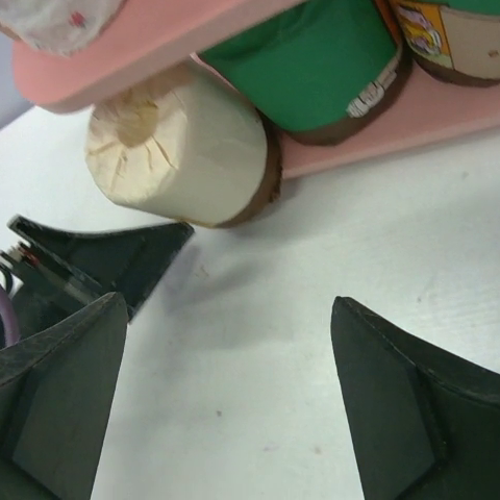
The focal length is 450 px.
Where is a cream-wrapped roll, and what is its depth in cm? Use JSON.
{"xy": [179, 158], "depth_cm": 28.5}
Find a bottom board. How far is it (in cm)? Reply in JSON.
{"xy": [440, 111], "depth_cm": 30.3}
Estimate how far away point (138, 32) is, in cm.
24.3
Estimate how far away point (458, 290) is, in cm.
29.6
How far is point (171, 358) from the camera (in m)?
0.430
